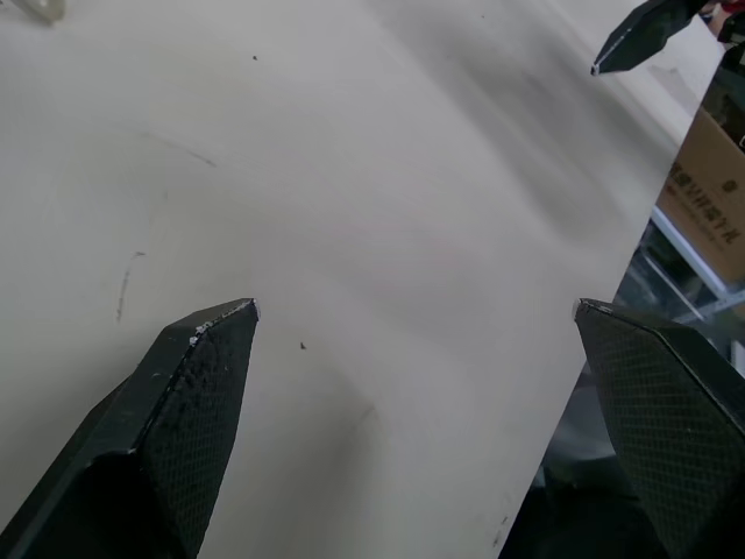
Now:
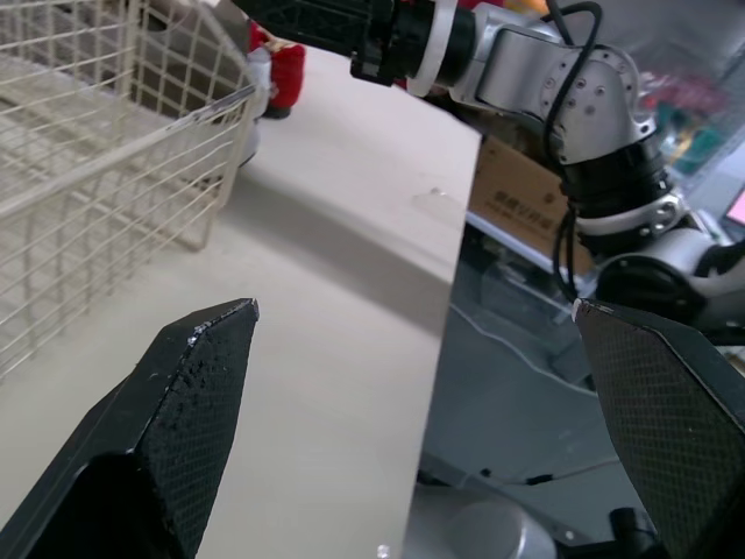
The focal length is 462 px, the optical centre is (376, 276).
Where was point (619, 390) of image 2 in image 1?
on the gripper
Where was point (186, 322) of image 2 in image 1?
on the gripper
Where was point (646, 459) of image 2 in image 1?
on the gripper
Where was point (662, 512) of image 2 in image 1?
on the gripper
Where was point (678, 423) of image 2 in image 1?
on the gripper
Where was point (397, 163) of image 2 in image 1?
hidden
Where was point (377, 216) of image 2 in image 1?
hidden
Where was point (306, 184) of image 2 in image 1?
out of view
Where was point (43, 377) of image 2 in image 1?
out of view
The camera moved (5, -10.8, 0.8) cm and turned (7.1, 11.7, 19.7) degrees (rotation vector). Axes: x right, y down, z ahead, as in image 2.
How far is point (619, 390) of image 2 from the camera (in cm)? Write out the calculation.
Match in image 1: it moves with the camera, so can't triangulate
Depth by eye ≈ 8.3 cm
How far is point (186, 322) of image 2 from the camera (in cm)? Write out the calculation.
Match in image 1: it moves with the camera, so can't triangulate
Depth by eye ≈ 7.9 cm
